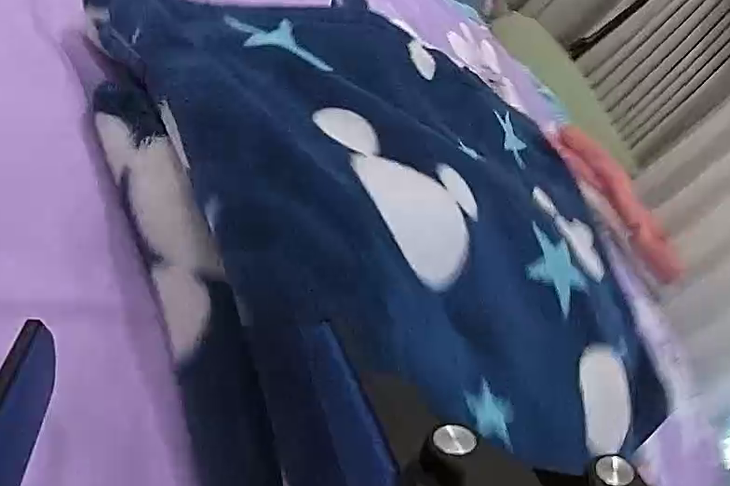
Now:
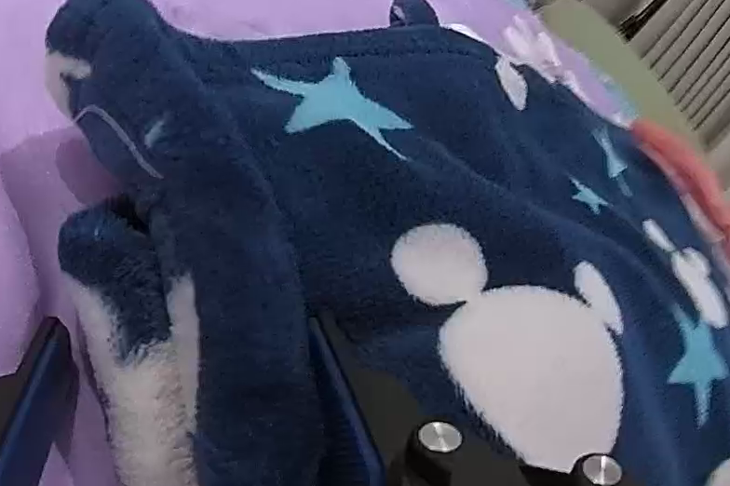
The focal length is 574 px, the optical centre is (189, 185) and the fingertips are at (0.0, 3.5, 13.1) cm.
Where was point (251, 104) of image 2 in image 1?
[220, 31]
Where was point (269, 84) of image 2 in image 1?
[233, 25]
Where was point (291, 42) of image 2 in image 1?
[252, 8]
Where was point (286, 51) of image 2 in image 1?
[248, 11]
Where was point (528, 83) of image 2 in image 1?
[437, 62]
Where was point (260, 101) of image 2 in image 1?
[225, 30]
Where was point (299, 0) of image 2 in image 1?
out of view
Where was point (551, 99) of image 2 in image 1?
[457, 78]
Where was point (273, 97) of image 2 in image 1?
[235, 31]
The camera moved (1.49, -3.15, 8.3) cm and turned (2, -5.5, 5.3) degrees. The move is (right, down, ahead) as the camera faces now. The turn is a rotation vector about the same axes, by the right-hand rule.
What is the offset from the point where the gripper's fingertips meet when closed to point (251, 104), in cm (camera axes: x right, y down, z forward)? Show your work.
Match in image 1: (220, 31)
Lens distortion: too large to triangulate
Estimated depth ≈ 14.9 cm
Right of the camera = (x - centre x) * depth / focal length = (251 - 189) * 14.9 / 574 = 1.6 cm
Down from the camera = (y - centre y) * depth / focal length = (104 - 185) * 14.9 / 574 = -2.1 cm
Offset = (right, down, depth) - fingertips = (1.6, -2.1, 14.9) - (0.0, 3.5, 13.1) = (1.6, -5.6, 1.8) cm
Is that point where the fingertips would close? no
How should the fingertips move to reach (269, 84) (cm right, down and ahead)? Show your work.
Match in image 1: (233, 25)
Lens distortion: too large to triangulate
Estimated depth ≈ 16.0 cm
Right of the camera = (x - centre x) * depth / focal length = (269 - 189) * 16.0 / 574 = 2.2 cm
Down from the camera = (y - centre y) * depth / focal length = (84 - 185) * 16.0 / 574 = -2.8 cm
Offset = (right, down, depth) - fingertips = (2.2, -2.8, 16.0) - (0.0, 3.5, 13.1) = (2.2, -6.3, 2.9) cm
Is that point where the fingertips would close? no
